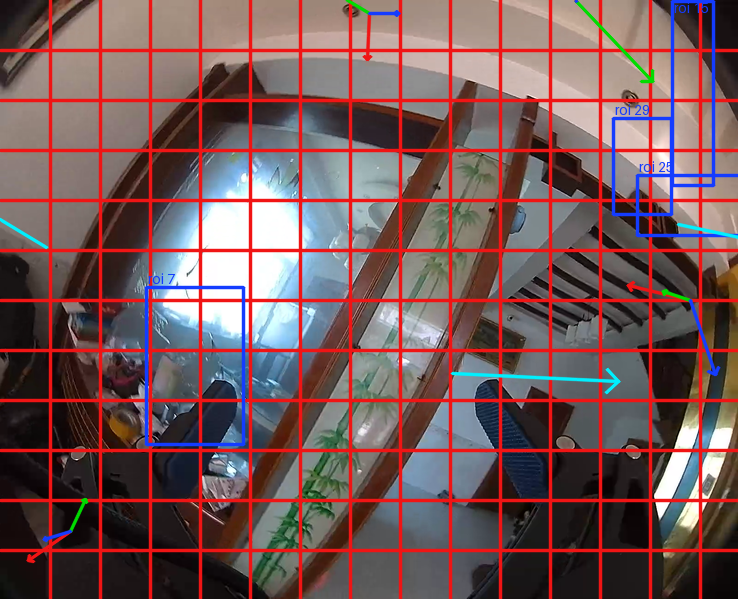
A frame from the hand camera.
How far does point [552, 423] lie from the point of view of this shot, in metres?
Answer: roughly 3.240 metres
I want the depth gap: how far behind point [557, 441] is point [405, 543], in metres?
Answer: roughly 2.276 metres
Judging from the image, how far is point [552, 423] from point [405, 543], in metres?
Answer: roughly 2.730 metres
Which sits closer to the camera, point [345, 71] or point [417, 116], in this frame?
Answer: point [417, 116]
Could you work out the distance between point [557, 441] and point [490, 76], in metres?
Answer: roughly 1.173 metres
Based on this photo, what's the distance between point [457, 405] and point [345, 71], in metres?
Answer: roughly 3.958 metres
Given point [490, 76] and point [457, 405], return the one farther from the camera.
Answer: point [457, 405]
